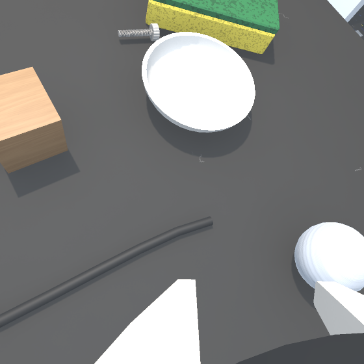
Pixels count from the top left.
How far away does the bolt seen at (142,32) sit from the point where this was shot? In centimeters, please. 22.4 cm
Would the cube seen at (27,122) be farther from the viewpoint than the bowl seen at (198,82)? no
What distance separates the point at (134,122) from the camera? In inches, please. 8.1 in
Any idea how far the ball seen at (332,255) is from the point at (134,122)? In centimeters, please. 14.6 cm
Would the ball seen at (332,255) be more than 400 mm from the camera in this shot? no
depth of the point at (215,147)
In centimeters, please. 21.3 cm
